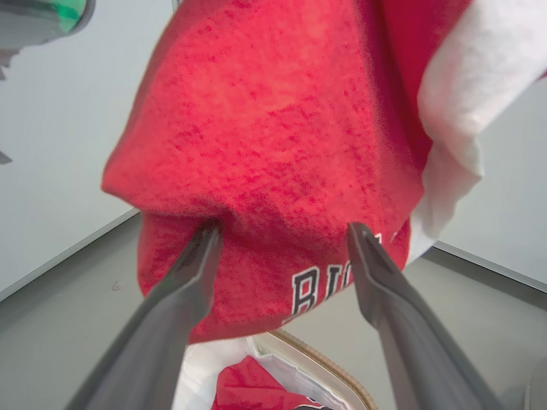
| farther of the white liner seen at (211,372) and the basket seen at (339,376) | The white liner |
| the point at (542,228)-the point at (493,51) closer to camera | The point at (493,51) |
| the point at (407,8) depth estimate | 4 inches |
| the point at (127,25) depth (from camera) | 21 inches |
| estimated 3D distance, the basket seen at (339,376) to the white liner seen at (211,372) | 7 inches |
